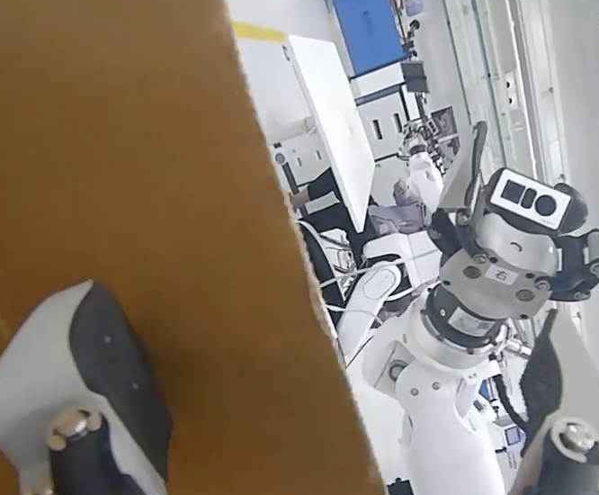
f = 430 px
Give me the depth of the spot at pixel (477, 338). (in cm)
The depth is 31 cm.

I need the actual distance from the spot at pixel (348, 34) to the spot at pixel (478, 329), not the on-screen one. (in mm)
The distance is about 7718 mm.

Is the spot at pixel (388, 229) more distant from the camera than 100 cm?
Yep

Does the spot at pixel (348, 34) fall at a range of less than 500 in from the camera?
Yep

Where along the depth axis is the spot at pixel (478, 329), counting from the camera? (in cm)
Somewhere near 30 cm.

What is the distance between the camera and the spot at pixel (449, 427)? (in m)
It's roughly 0.34 m from the lens.

